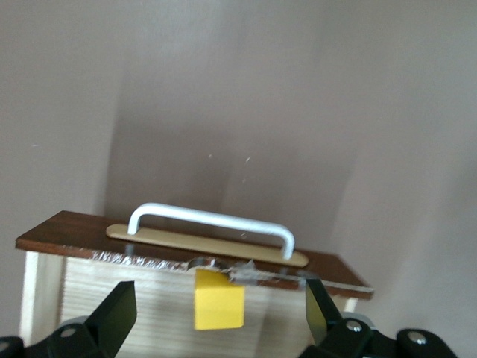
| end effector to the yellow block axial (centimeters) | 10.4 |
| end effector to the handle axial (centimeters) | 11.6 |
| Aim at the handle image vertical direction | up |
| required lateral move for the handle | left |
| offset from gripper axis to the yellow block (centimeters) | 0.8 left, then 6.6 down |
